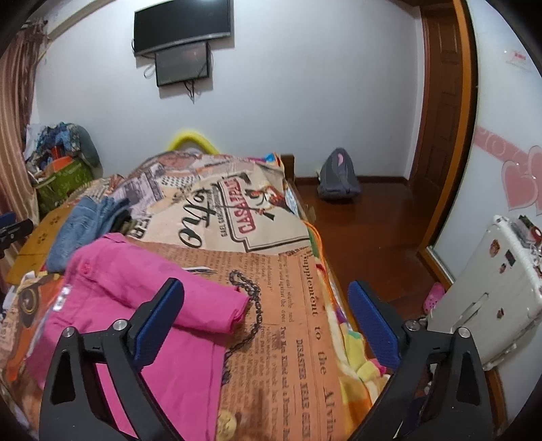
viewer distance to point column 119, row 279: 0.26 m
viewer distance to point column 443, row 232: 0.86 m
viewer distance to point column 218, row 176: 0.66 m
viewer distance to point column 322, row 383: 0.21 m
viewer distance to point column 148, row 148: 1.44 m
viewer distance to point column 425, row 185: 1.54 m
